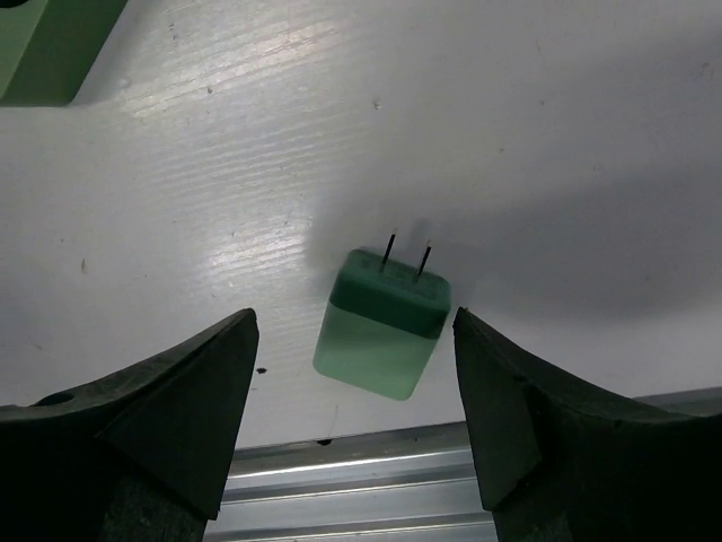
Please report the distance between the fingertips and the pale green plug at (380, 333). 11 millimetres
